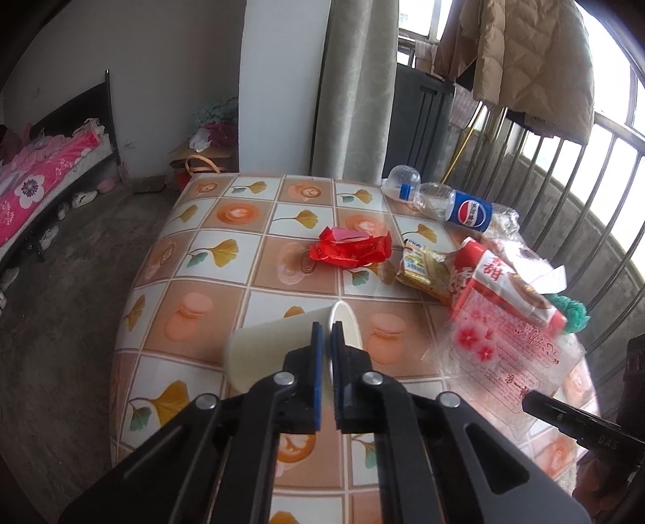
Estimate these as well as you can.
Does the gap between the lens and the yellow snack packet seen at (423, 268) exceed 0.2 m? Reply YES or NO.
YES
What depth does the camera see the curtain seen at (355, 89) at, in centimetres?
roughly 66.8 cm
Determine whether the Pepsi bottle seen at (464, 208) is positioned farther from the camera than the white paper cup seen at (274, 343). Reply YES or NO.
YES
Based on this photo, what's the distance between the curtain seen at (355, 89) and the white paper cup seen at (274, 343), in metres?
roughly 0.849 m
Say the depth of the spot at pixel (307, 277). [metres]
roughly 0.281 m
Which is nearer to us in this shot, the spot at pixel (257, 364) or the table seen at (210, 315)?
the spot at pixel (257, 364)
